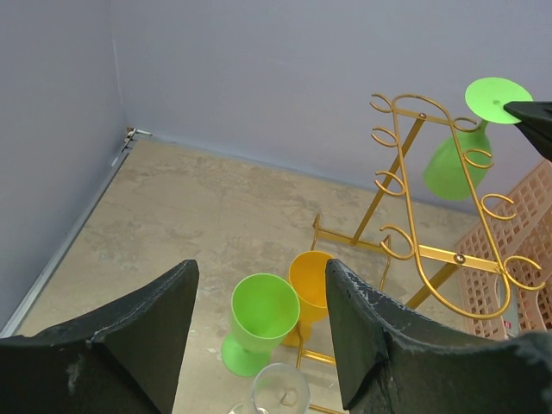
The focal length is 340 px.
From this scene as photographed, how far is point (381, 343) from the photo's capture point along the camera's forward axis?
0.072 metres

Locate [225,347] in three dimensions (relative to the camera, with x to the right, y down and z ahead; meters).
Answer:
(-0.084, 0.210, 0.511)

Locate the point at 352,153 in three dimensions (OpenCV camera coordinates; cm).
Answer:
(17.2, -13.6, 80.0)

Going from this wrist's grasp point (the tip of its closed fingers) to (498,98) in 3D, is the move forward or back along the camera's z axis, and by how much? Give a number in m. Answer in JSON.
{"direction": "forward", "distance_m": 0.245}

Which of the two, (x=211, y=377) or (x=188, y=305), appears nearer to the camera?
(x=188, y=305)

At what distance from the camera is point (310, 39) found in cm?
62.2

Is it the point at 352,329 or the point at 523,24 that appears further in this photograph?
the point at 523,24

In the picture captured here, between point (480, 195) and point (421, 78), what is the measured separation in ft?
1.270

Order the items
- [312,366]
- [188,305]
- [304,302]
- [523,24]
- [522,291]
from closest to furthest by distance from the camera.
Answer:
[188,305] < [304,302] < [312,366] < [523,24] < [522,291]

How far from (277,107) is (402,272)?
43.9 centimetres

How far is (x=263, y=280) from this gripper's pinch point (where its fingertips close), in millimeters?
288

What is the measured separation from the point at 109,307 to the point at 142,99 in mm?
757

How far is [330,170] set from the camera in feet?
2.770

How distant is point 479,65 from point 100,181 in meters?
0.795

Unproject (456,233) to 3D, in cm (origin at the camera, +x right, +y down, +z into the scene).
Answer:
(42.4, 5.6, 80.2)

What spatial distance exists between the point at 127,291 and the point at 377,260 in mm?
475

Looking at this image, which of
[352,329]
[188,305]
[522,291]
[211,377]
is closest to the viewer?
[352,329]

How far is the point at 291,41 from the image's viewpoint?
628 millimetres

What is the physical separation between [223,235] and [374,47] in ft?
1.493

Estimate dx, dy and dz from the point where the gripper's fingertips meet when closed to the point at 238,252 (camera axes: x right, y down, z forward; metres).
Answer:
(-0.071, 0.055, 0.486)

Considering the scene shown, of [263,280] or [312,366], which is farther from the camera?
[312,366]

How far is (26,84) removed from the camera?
450 mm

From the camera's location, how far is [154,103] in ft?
2.463

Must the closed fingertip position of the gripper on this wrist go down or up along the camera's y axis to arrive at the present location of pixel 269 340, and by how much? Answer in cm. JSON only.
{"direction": "down", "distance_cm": 11.9}

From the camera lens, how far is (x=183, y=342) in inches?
4.83

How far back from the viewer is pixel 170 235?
0.625 metres

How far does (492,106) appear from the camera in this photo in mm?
389
